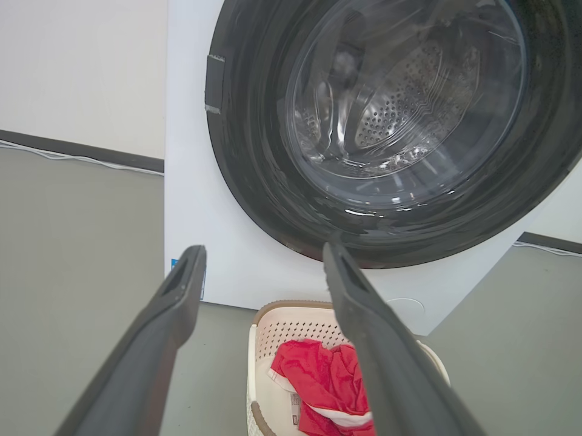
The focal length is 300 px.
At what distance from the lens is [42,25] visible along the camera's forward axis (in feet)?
2.278

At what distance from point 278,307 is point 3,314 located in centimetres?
52.2

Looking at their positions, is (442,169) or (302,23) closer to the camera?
(302,23)

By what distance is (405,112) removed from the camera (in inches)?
18.80

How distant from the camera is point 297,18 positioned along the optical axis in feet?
1.149

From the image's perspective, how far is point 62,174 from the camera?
2.879ft

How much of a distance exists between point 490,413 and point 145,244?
871 millimetres

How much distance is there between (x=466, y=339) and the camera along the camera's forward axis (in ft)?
2.560

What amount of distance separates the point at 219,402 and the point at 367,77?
567 mm

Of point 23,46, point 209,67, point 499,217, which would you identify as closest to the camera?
point 209,67

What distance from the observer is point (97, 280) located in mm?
623

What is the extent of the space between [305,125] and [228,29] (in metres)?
0.158

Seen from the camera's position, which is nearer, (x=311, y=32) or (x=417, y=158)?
(x=311, y=32)

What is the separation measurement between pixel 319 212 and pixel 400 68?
0.236 metres

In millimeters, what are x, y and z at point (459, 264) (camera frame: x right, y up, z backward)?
(317, -89, -587)

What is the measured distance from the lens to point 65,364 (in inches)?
18.60

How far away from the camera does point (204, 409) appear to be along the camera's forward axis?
0.480 m

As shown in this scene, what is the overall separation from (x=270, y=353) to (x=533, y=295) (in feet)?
3.167

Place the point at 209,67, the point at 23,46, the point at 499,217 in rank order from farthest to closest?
the point at 23,46
the point at 499,217
the point at 209,67

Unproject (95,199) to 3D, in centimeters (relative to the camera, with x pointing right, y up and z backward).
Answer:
(-56.9, 5.5, -82.9)

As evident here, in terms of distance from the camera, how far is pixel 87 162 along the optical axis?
963mm

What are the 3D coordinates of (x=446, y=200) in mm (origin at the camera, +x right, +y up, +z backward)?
(252, 28, -508)

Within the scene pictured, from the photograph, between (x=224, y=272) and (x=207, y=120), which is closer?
(x=207, y=120)
